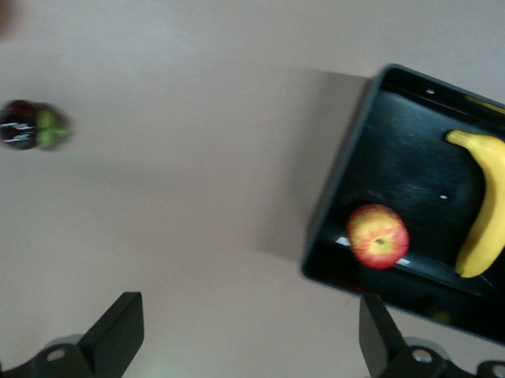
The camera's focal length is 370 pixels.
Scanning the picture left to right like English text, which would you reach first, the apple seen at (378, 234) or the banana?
the apple
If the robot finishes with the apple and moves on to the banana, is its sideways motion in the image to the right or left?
right
